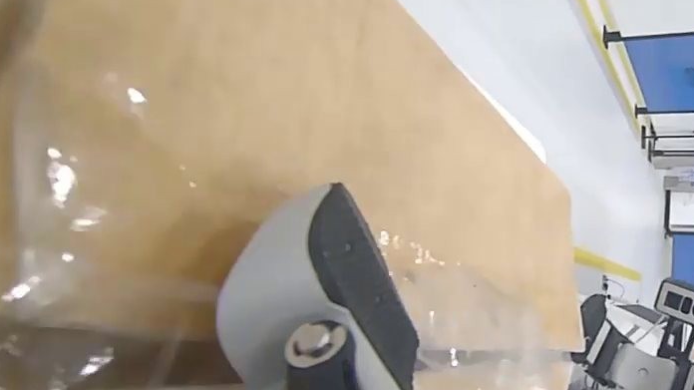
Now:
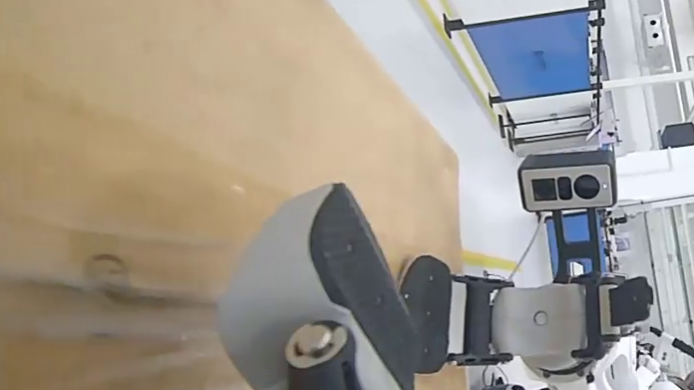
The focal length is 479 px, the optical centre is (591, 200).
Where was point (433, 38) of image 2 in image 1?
[591, 48]
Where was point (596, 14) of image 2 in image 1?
out of view
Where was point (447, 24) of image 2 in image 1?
[605, 35]
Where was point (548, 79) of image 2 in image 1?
out of view
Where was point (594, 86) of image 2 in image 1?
out of view
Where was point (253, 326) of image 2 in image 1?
on the gripper
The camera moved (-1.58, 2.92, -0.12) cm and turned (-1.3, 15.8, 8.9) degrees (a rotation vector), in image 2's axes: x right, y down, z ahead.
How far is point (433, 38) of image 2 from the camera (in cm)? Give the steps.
Match in image 1: (591, 48)
Lens distortion: small
Corrected for the turn = (591, 48) rotated by (1.3, -15.8, -8.9) degrees = (429, 41)
Disparity in x = 429 - 433 = -4 px, too small to triangulate
Depth ~ 312.7 cm
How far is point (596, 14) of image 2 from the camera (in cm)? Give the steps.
Match in image 1: out of view, so can't triangulate
Depth ~ 348.6 cm
